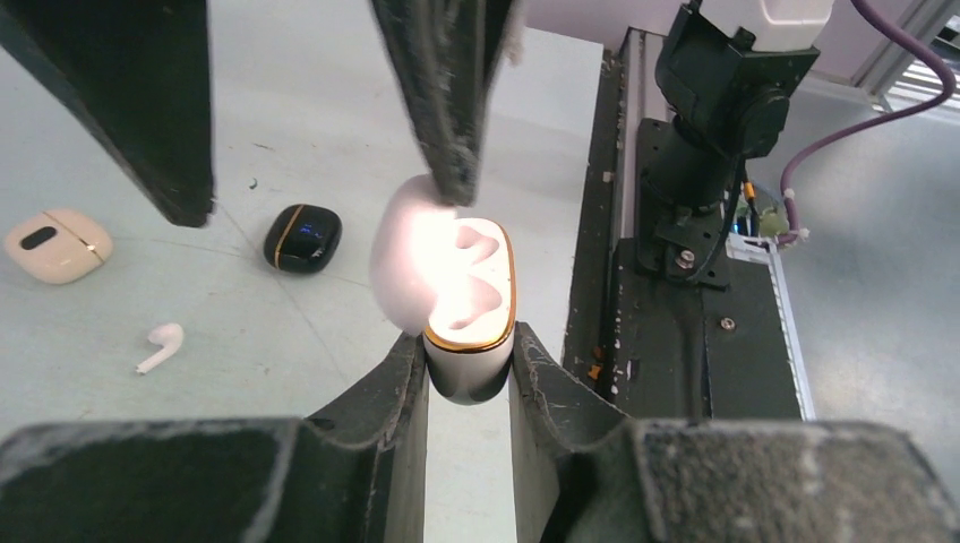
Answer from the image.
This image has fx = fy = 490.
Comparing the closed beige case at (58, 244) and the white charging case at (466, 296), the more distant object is the closed beige case.
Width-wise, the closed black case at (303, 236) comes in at 2 inches.
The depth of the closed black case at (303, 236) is 12 inches.
